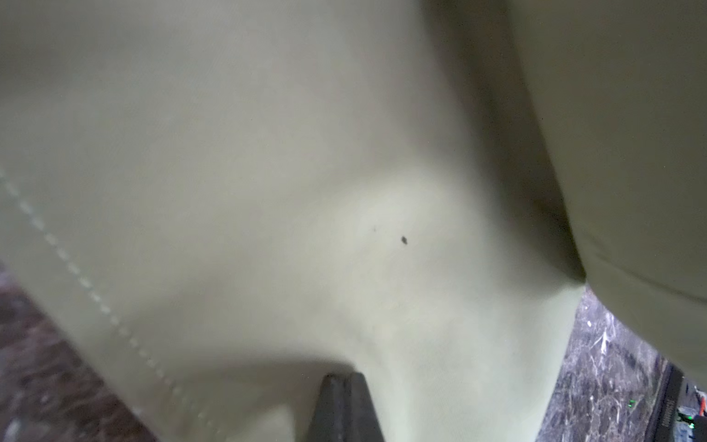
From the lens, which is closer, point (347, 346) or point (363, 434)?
point (363, 434)

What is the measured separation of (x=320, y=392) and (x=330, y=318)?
0.73 inches

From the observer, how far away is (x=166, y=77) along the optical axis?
0.065 meters

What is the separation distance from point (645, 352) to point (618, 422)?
88 mm

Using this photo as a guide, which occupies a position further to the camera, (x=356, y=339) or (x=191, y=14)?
(x=356, y=339)

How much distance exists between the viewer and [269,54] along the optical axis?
75 millimetres

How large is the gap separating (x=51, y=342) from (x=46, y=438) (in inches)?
0.70

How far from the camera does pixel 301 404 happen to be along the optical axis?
85 mm

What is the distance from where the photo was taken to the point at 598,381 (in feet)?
0.748

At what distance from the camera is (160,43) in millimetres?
65

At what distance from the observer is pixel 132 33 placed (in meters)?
0.062

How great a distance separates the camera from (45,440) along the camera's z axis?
0.062m

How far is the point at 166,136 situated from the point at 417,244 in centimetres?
7.7

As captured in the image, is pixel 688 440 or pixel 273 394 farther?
pixel 688 440

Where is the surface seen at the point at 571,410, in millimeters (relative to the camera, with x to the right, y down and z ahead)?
(136, 111, 200)

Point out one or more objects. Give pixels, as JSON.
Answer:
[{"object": "plain olive-green thin cloth skirt", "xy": [238, 156]}]

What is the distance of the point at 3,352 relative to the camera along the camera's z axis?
5.9 centimetres

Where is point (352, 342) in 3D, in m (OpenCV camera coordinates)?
(0.000, 0.034, 0.094)
